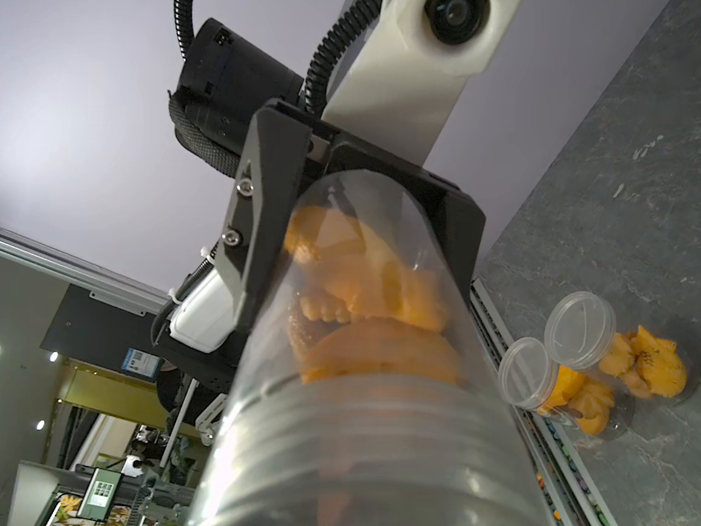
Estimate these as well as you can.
Edge to edge, the lid @ (583, 321) spans 5.7 cm.
